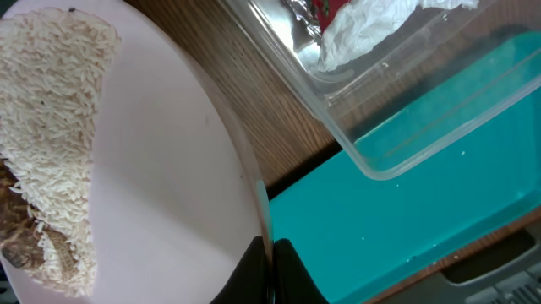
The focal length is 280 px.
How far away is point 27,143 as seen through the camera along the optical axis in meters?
0.134

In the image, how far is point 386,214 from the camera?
1.175 ft

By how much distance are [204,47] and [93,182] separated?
123 millimetres

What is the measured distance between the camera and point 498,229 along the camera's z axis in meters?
0.446

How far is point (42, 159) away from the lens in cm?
13.5

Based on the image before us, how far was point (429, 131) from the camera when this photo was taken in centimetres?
17.4

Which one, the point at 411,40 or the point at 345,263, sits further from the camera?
the point at 345,263

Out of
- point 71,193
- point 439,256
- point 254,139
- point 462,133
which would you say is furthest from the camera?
point 439,256

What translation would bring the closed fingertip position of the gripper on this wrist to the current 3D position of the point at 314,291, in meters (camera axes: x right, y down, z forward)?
(0.010, -0.004, -0.036)

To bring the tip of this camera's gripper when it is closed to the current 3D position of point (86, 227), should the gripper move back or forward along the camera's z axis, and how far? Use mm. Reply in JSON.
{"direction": "forward", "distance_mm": 43}

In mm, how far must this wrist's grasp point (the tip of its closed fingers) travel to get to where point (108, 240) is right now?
94

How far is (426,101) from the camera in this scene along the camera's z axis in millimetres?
270

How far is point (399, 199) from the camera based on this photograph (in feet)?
1.138

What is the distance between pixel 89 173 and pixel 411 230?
398mm

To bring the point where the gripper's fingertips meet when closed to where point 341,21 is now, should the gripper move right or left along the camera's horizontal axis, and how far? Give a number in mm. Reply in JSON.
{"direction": "right", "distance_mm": 41}

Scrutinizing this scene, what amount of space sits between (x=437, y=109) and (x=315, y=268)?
0.263 m

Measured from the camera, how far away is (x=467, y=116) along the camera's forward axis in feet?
0.546

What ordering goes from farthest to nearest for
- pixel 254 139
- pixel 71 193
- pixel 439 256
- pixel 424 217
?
1. pixel 439 256
2. pixel 424 217
3. pixel 254 139
4. pixel 71 193

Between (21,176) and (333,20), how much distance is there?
18.4 centimetres

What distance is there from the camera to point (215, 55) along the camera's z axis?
211mm

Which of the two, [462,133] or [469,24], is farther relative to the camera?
[469,24]

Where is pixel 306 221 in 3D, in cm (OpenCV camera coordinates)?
(4.2, 8.4, 33.4)

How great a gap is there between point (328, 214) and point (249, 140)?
0.476 feet

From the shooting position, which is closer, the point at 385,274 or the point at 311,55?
the point at 311,55

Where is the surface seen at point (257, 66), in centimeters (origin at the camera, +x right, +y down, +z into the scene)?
(-1.2, -7.0, 22.2)

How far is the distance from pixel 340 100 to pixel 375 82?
3.5cm

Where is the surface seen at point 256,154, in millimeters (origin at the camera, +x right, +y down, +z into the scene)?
(-15, 1, 269)
